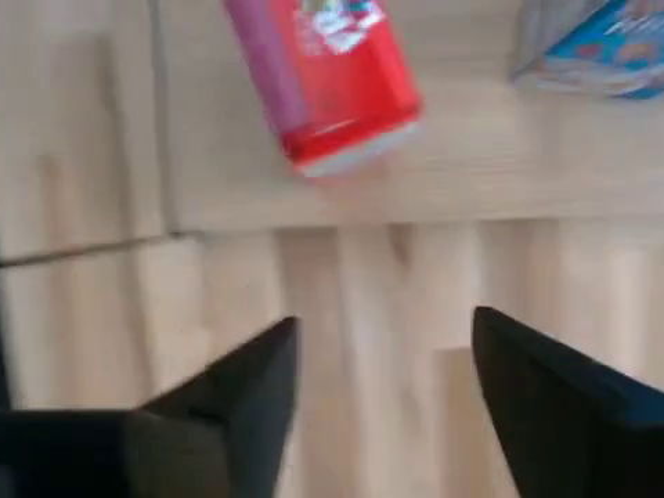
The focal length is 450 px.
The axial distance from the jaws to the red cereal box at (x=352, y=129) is 0.050 metres.
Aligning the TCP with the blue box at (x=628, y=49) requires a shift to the right.
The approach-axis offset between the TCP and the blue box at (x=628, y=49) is 0.096 metres.
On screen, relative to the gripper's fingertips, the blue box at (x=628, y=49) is higher.
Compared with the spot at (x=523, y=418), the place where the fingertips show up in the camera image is higher.
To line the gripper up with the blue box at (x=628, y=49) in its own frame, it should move 0.100 metres right and 0.069 metres up.
